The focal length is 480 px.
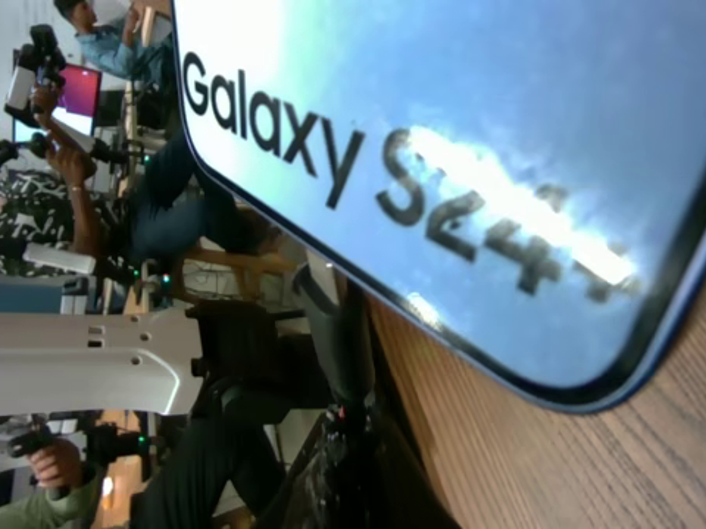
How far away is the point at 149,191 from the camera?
2037 mm

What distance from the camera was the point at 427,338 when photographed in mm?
395

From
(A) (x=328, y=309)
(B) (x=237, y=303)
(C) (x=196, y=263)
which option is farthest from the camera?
(C) (x=196, y=263)

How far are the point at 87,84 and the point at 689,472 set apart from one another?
3.248 m

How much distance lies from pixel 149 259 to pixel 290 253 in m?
0.672

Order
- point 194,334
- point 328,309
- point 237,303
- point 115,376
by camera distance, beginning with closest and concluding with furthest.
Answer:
point 328,309, point 115,376, point 194,334, point 237,303

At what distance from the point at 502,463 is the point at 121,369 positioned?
26.0 centimetres

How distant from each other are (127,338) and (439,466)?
24.7 cm

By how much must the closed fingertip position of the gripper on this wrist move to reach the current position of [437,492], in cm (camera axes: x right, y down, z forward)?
(6.3, 14.3, 27.2)

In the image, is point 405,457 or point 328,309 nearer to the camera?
point 405,457

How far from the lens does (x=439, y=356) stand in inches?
14.97

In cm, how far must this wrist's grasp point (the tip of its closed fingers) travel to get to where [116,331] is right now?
27.8

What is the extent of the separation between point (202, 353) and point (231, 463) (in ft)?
3.149

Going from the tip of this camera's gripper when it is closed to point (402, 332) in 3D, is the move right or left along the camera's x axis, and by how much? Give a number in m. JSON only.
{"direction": "right", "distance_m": 0.041}

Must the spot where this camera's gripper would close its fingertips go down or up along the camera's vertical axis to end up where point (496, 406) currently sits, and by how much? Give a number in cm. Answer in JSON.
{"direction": "down", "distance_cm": 6.3}

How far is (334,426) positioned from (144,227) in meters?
1.971

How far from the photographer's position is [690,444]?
22.2cm

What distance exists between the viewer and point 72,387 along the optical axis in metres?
0.309

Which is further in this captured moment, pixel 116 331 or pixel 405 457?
pixel 116 331

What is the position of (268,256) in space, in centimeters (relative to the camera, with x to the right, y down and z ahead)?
(-39.7, -3.8, 226.9)

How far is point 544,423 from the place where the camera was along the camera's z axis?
29.1 centimetres

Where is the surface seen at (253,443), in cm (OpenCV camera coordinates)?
(-24.8, 44.8, 120.3)

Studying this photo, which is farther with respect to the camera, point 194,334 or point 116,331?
point 194,334

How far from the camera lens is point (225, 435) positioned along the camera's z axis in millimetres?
1186

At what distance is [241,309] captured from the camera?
0.376 metres

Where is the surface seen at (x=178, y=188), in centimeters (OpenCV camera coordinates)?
(-74.2, -32.3, 205.4)

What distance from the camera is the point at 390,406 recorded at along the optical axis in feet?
1.403
